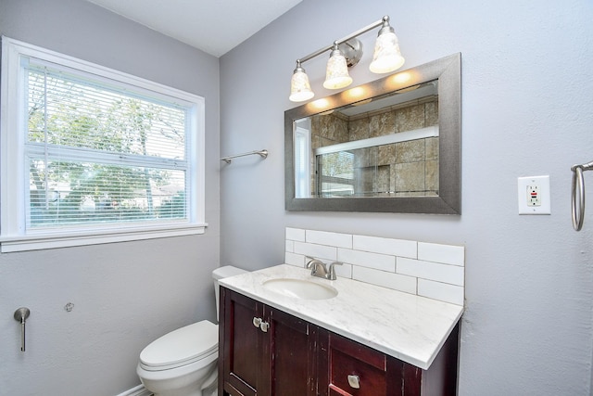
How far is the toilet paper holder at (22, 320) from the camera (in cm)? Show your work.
Opposite edges: (26, 307), (20, 351)
True size ≈ 22.0 cm
Apparent size = √((26 - 20)² + (351 - 307)²) = 44 px
Focal length ≈ 250 px
Depth = focal length · true size / apparent size = 250 · 22.0 / 44 = 125.0 cm
